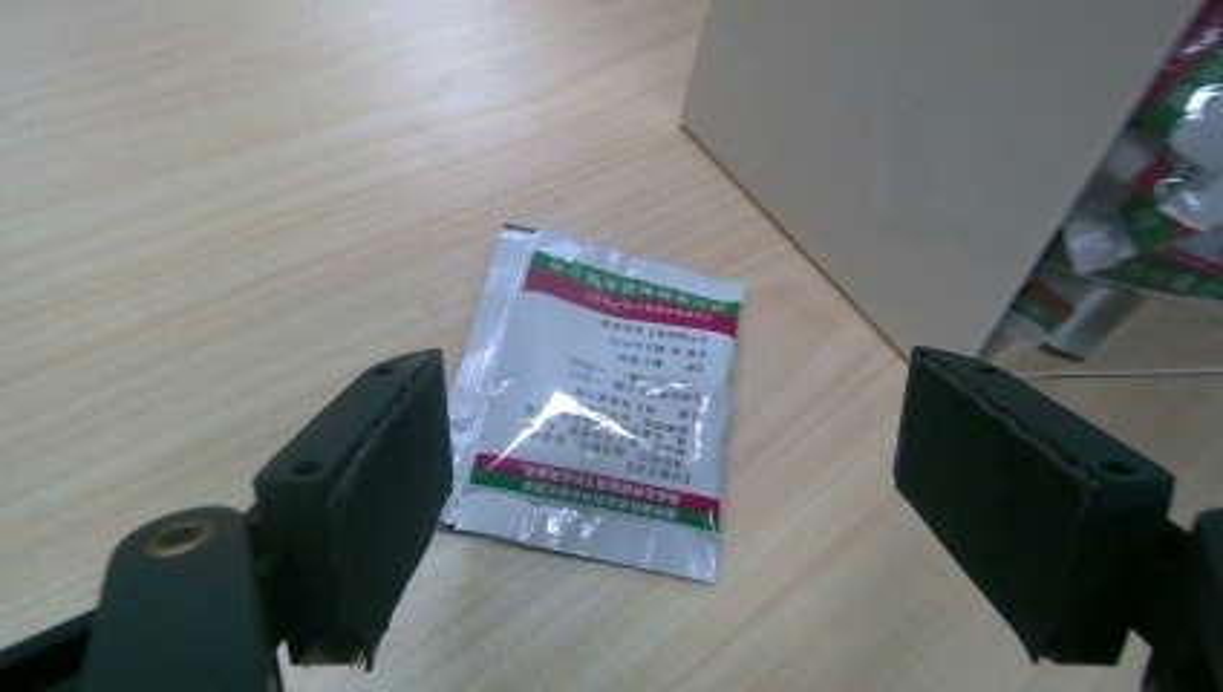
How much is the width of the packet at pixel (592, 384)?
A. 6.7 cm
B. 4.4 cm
A.
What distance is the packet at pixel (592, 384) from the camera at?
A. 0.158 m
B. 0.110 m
A.
